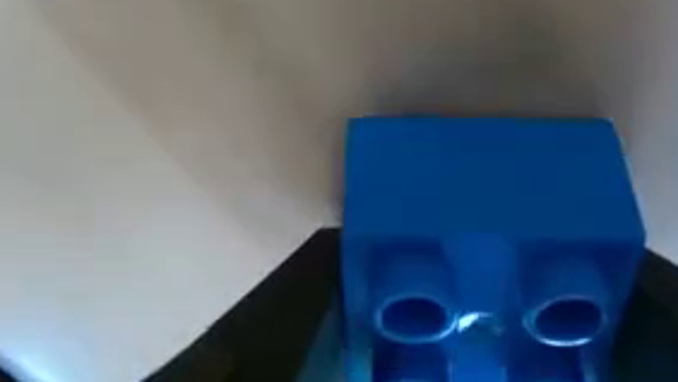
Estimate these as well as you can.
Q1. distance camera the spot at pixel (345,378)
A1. Depth: 3.2 in.

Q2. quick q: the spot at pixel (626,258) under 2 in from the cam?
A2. no

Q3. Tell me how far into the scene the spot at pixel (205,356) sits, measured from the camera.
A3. Close to 2.7 in.

